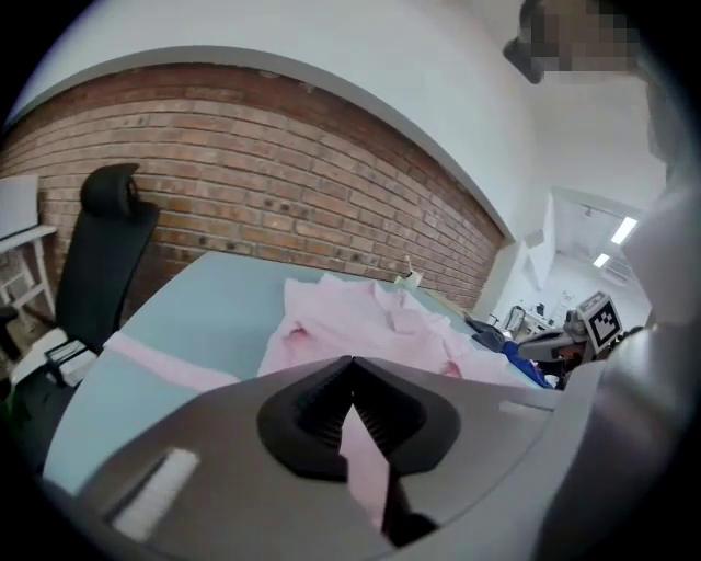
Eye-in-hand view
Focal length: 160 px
**Estimate the distance from the camera to the garment @ (351,312).**
408 mm

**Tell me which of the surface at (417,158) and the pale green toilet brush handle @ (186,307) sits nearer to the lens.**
Pale green toilet brush handle not visible

